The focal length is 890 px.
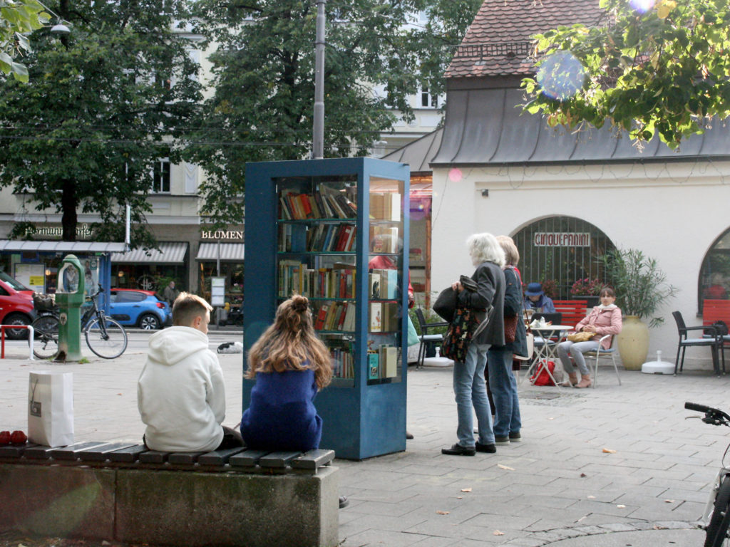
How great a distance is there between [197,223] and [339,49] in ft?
43.8

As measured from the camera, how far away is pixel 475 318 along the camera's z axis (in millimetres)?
7371

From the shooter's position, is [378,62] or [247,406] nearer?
[247,406]

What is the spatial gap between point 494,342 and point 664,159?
9204 mm

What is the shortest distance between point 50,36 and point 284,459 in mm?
26142

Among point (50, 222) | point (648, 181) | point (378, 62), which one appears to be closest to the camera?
point (648, 181)

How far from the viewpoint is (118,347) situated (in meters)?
16.4

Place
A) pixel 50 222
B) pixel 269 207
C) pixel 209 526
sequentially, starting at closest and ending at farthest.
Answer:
pixel 209 526
pixel 269 207
pixel 50 222

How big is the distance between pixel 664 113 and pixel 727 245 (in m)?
10.0

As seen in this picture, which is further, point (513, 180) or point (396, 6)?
point (396, 6)

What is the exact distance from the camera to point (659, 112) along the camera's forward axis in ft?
20.6

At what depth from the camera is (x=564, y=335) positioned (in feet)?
43.6

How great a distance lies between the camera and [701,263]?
50.6ft

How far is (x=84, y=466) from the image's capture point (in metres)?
5.01

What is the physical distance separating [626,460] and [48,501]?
449 centimetres

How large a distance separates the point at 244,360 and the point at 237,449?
2484 millimetres

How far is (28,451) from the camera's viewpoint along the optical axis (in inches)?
201

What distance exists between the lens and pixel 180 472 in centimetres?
484

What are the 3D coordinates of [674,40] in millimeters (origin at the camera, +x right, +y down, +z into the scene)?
(2100, -1578, 6059)

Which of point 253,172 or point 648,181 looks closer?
point 253,172

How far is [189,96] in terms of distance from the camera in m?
29.8

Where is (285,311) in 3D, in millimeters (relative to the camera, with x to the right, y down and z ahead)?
(-461, 221, 5188)

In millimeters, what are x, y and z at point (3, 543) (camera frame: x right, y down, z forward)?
(-1987, 1489, 4918)
